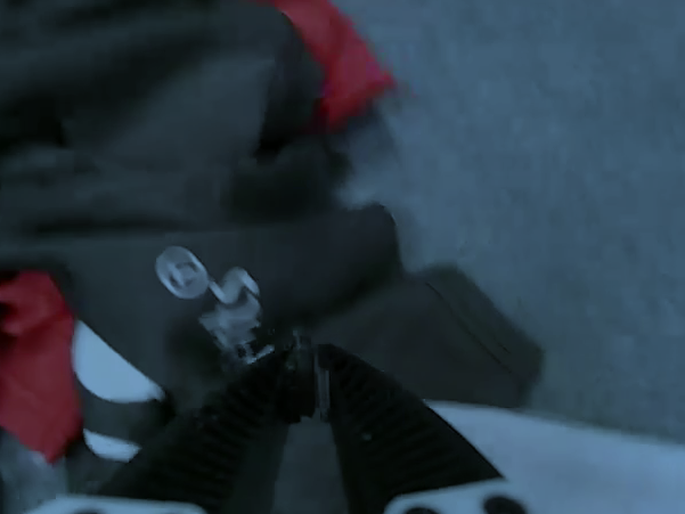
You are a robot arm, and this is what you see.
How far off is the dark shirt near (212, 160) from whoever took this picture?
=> ~6.9 inches
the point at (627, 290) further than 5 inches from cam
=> Yes
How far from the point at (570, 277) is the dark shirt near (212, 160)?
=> ~6.4 inches
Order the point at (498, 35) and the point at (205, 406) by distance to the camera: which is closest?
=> The point at (205, 406)
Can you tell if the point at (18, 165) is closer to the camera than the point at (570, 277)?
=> Yes
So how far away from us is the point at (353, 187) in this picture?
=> ~9.1 inches
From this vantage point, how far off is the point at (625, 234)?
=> ~9.5 inches
